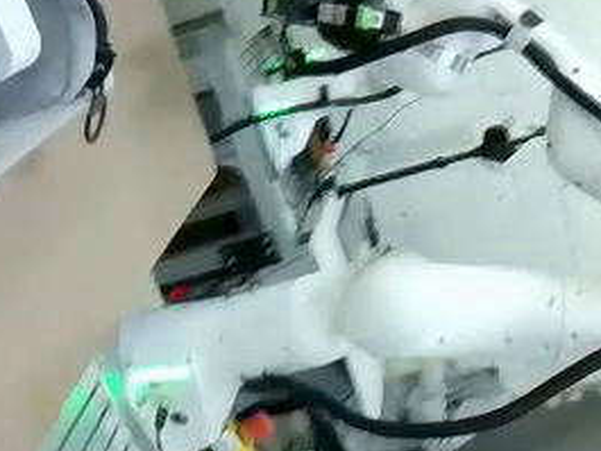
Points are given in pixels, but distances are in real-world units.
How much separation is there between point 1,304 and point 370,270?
0.468m

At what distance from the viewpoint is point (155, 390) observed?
3.169 feet

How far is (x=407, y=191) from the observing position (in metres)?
3.468

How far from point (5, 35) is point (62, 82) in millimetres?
66

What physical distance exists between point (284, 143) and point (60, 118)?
1583mm

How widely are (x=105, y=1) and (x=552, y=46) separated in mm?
504

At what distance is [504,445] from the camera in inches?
165.03

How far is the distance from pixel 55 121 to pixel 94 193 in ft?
0.638

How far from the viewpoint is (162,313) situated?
3.268 ft

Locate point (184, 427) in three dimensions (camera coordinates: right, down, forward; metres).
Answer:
(-0.143, 0.249, 0.989)

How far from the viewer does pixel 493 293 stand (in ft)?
2.898

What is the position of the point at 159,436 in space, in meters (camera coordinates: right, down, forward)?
(-0.174, 0.258, 0.980)

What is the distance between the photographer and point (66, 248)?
0.656m

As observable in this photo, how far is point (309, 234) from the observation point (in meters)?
2.159

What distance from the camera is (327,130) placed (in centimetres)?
250.3

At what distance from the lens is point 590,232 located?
135.18 inches

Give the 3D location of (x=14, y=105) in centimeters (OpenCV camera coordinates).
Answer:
(-20.0, -8.8, 55.4)
